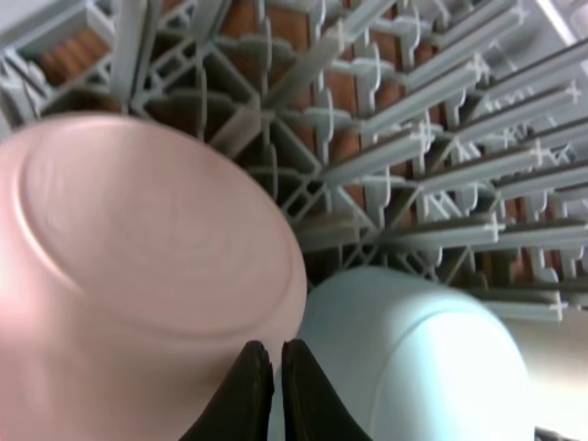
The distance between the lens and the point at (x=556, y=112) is 33.4 cm.
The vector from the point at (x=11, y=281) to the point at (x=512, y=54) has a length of 37.1 cm.
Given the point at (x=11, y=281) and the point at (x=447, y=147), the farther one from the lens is the point at (x=447, y=147).
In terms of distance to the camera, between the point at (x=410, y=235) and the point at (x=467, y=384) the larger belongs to the point at (x=410, y=235).
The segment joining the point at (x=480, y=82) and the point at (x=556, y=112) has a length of 7.3 cm.
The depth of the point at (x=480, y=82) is 31.6 cm.
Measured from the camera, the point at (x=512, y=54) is 32.8 cm away.
